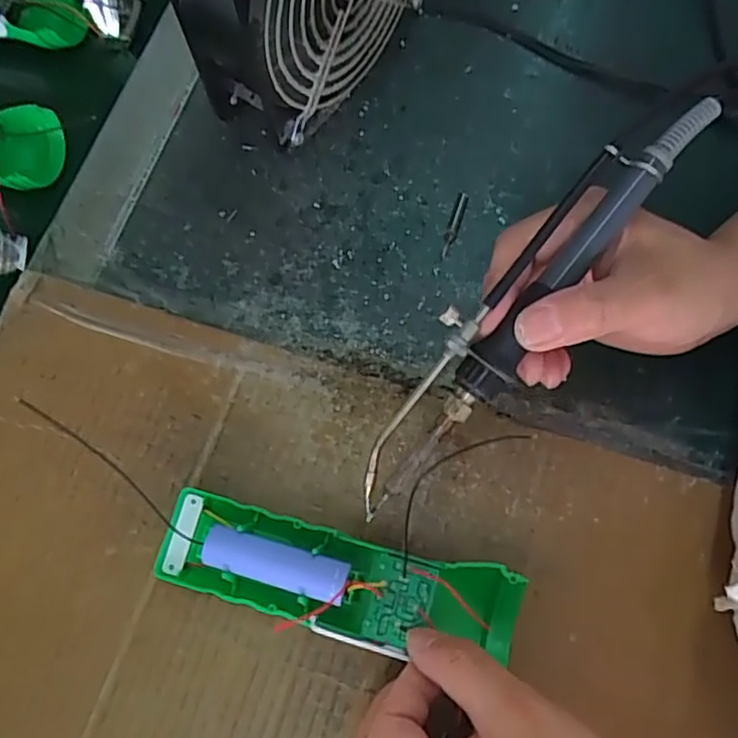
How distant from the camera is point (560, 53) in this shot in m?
0.39

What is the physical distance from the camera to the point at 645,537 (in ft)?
1.01

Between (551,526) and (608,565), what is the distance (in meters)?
0.03

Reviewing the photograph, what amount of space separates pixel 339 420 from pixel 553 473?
0.356 feet

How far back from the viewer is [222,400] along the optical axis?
33.4 cm

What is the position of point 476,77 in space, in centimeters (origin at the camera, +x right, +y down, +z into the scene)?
(6.4, -17.4, 39.1)

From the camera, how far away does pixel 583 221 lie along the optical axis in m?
0.27

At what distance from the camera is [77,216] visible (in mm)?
363

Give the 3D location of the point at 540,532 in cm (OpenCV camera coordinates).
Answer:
(8.1, 7.7, 31.2)

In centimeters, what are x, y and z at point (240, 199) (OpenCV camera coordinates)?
(-7.3, -9.6, 37.1)

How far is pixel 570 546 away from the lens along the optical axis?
0.31 metres

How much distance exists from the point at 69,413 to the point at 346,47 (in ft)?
0.78

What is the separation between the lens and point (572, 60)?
391mm

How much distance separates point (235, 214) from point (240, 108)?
0.06 m

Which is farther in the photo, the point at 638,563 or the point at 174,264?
the point at 174,264

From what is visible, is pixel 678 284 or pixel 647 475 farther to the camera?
pixel 647 475

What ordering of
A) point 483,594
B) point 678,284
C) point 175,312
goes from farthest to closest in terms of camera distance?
point 175,312
point 483,594
point 678,284

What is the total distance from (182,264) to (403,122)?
152mm

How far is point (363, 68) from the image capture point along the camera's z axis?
0.38m

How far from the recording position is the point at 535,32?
39.1 cm

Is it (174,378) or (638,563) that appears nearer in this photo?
(638,563)

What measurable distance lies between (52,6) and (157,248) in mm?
154

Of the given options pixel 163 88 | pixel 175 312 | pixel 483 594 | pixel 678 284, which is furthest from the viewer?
pixel 163 88
